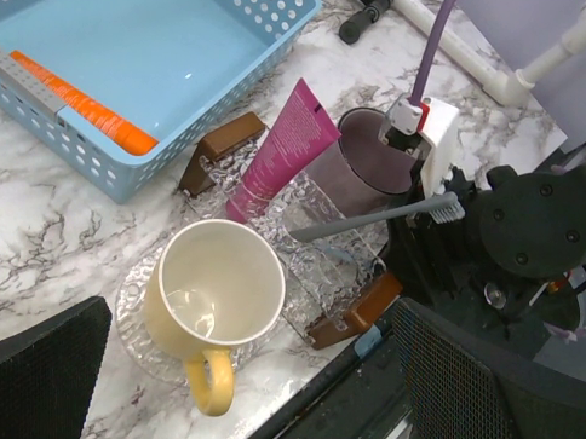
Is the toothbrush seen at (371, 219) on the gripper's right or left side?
right
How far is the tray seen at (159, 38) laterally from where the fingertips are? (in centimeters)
10.6 cm left
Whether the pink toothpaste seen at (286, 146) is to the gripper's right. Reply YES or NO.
YES
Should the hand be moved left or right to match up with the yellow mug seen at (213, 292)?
left
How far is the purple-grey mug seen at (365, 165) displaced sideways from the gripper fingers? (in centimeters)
9.0 cm right
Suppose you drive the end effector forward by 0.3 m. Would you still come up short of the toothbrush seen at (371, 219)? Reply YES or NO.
NO
